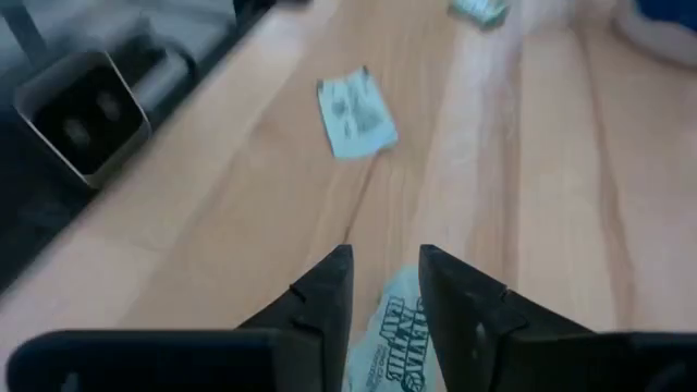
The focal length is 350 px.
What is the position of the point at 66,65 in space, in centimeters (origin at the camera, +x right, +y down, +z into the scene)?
(-10.9, -5.1, 13.4)

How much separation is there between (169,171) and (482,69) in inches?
7.67

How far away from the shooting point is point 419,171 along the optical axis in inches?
6.75

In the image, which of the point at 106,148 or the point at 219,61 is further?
the point at 219,61

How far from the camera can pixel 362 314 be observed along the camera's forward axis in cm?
12.9

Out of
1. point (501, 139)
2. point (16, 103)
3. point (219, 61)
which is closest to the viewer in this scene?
point (16, 103)

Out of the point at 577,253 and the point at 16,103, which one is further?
the point at 577,253

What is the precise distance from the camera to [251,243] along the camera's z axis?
144 mm

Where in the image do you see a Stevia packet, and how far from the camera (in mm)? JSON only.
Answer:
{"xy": [389, 338], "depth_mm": 124}

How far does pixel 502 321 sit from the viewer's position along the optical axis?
0.06 metres

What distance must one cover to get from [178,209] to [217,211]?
0.02m

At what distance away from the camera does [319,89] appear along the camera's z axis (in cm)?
20.4

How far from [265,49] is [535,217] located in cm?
18.8

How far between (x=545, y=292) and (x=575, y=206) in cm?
5.1

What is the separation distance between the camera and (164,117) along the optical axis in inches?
7.33

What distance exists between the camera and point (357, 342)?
0.12 metres

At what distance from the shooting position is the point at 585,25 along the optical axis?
269 mm

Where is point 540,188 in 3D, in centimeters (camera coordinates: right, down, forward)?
(9.1, -0.4, 16.9)
